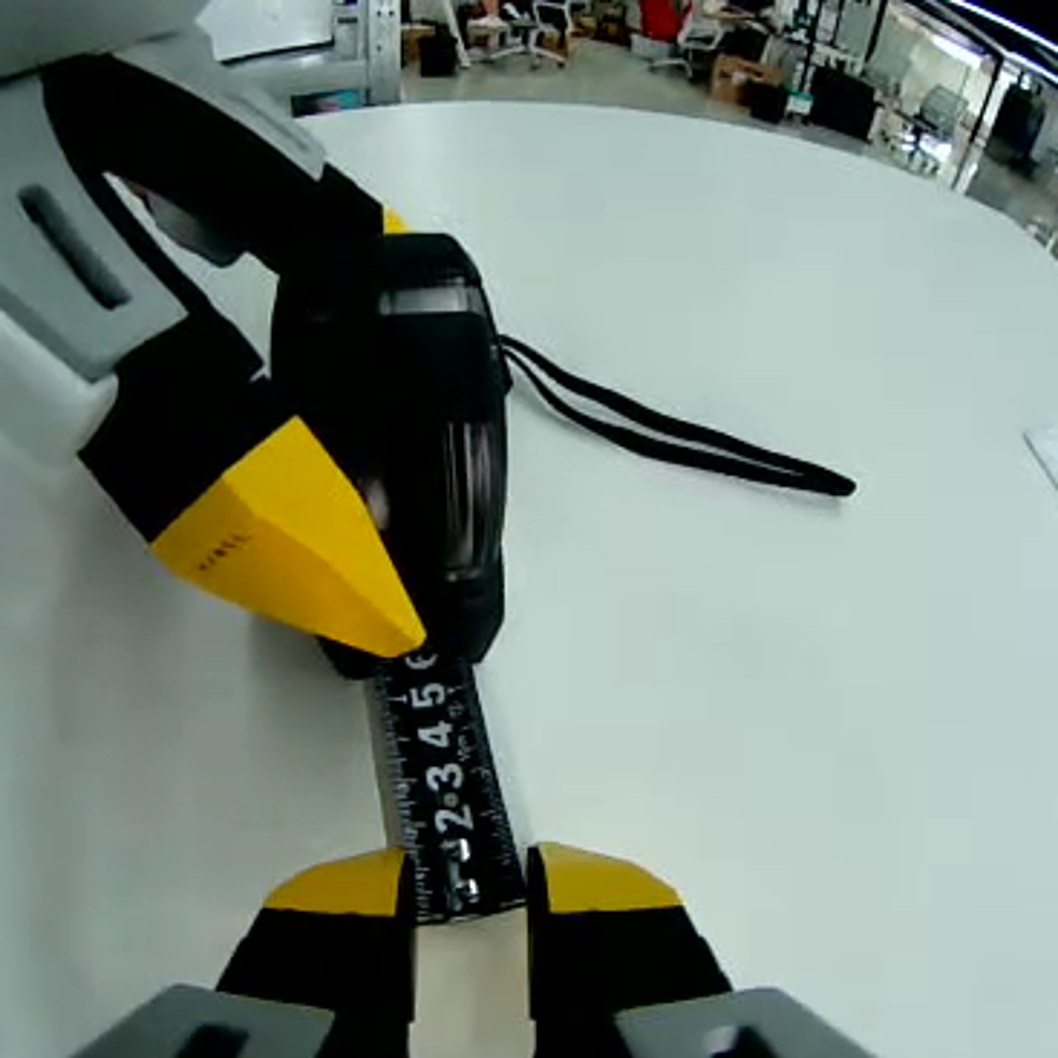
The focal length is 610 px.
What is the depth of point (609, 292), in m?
0.247
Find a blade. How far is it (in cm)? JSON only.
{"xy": [430, 762], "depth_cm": 12.1}
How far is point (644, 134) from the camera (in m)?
0.398
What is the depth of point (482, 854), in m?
0.111
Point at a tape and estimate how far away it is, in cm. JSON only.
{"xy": [410, 396], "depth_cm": 10.6}
